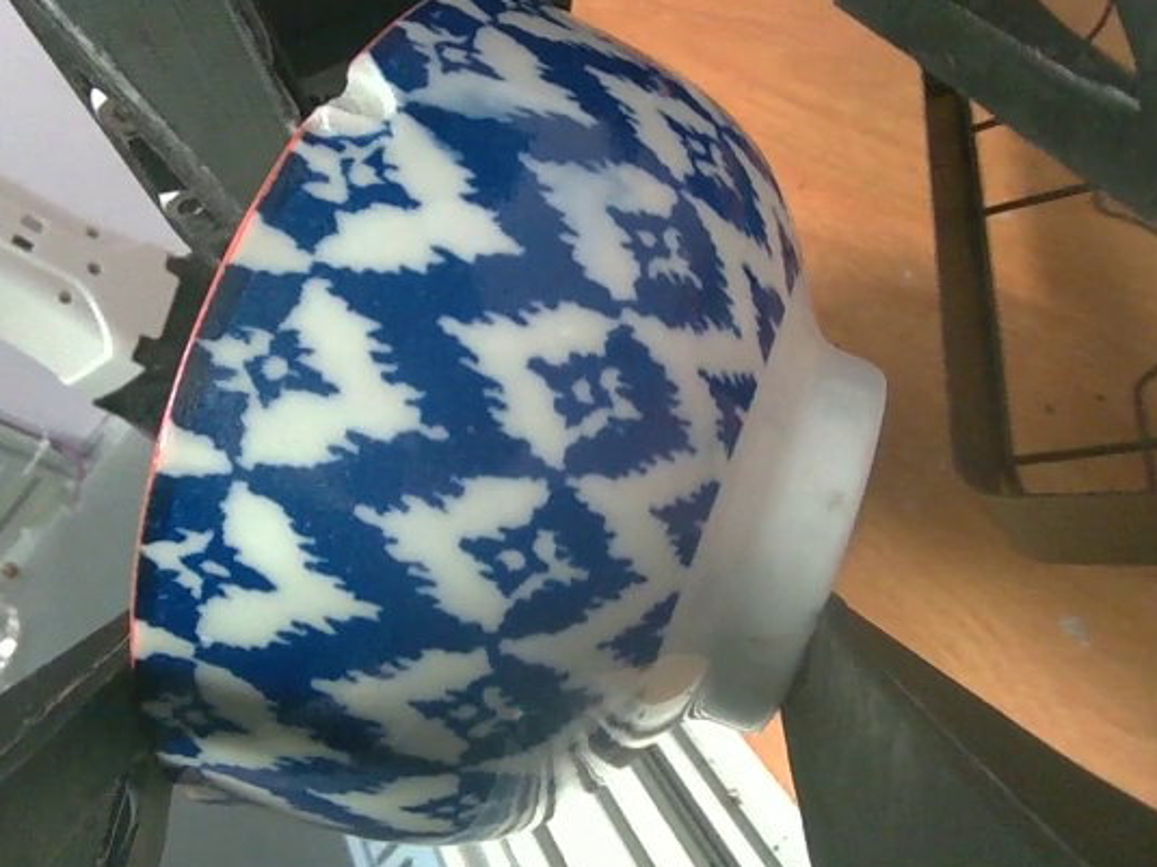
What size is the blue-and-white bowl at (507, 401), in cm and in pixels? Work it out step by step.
Actual size ≈ 8.4 cm
Edges: (382, 836), (650, 62)
Size in the image = √((650 − 382)² + (836 − 62)²) = 819 px
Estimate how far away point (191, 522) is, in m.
0.070
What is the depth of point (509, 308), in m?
0.070
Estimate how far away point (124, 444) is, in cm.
71.5
